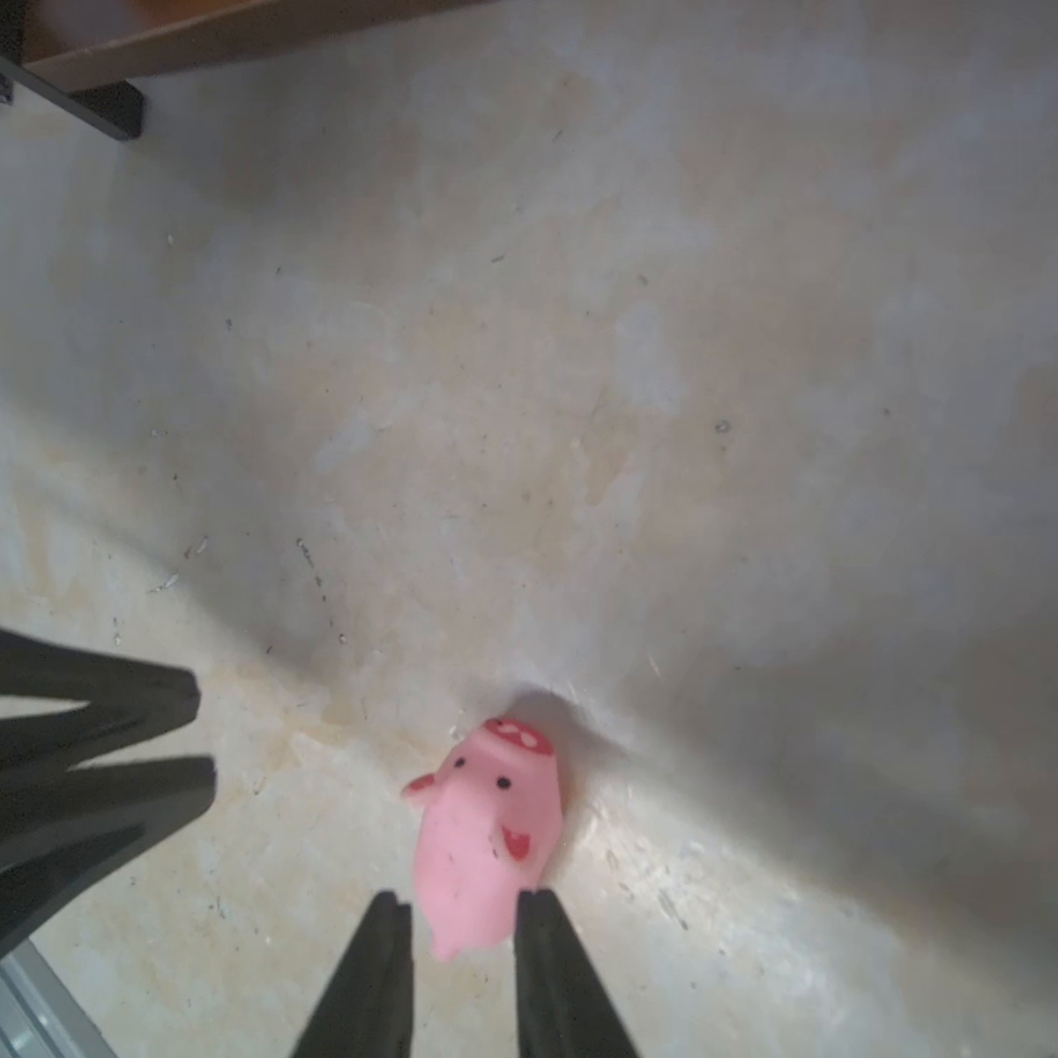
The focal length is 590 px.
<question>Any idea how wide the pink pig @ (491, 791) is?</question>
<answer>About 0.031 m</answer>
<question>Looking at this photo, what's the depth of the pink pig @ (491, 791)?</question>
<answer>About 0.124 m</answer>
